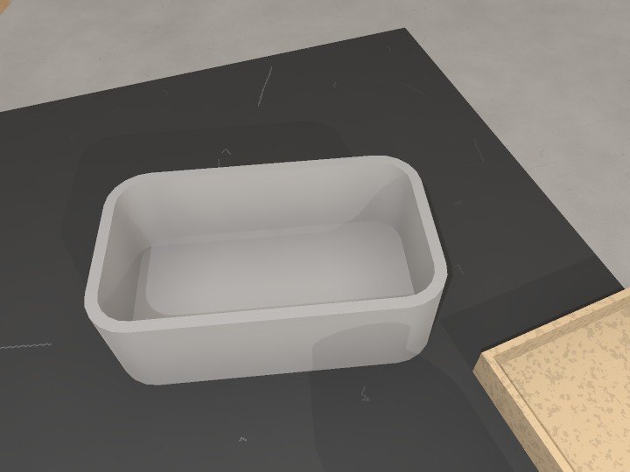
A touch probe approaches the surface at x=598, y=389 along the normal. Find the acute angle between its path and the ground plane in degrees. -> 90
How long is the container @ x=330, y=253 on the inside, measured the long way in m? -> 0.137
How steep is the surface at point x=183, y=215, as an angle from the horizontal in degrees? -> 90
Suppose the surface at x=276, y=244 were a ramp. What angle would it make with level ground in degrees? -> 0
